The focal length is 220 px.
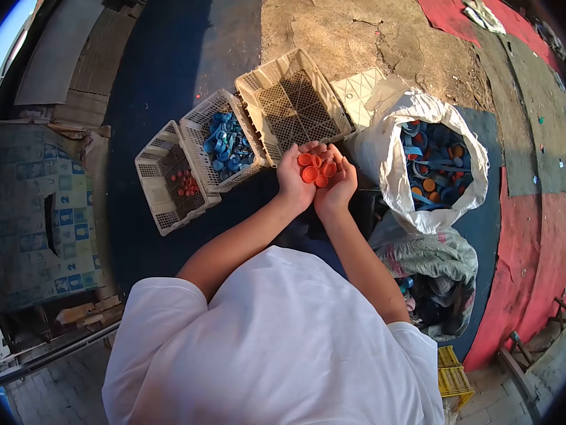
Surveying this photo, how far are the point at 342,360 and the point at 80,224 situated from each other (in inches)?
98.33

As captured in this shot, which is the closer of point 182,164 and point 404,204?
point 404,204

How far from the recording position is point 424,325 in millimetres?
648

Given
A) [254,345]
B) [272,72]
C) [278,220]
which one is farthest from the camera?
[272,72]

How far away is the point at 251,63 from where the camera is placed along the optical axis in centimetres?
142.4

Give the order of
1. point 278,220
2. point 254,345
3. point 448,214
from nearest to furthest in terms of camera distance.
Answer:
point 254,345 < point 278,220 < point 448,214

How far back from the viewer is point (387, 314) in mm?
346

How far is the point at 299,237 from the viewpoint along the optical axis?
1.786 ft

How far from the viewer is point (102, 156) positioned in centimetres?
185.6

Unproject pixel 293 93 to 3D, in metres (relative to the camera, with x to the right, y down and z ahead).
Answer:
(0.053, -0.579, 0.947)

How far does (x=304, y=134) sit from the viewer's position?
3.138 ft

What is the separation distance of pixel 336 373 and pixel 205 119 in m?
1.12

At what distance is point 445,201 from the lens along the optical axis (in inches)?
19.30

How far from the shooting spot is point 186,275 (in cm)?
34.4

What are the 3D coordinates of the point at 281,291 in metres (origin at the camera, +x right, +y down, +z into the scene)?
(-0.002, 0.103, 0.271)

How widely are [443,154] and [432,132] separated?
7.0 centimetres

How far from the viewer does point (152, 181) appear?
1.04 m

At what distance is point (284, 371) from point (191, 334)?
9.8cm

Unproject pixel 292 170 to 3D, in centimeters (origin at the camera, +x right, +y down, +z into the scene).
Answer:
(1.9, -8.1, 41.4)

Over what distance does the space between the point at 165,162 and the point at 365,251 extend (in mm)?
1160

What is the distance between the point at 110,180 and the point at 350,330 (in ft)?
9.02

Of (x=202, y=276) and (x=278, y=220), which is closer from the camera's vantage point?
(x=202, y=276)

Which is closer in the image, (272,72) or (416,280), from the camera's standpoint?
(416,280)
